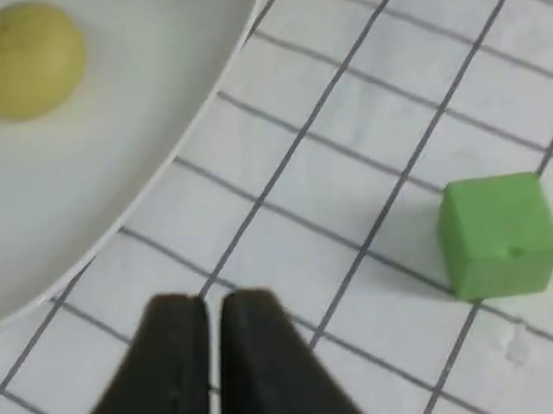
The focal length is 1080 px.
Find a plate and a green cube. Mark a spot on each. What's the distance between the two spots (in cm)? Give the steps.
Plate: pixel (1, 208), depth ≈ 45.3 cm
Green cube: pixel (498, 236), depth ≈ 39.7 cm
Gap in the image plane ≈ 19.1 cm
Depth gap = 45.3 − 39.7 = 5.6 cm
Total distance = √(gap in the image plane² + depth gap²) = √(19.1² + 5.6²) = 19.9 cm
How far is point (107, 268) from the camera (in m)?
0.44
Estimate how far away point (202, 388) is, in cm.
9.5
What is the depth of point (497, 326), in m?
0.41
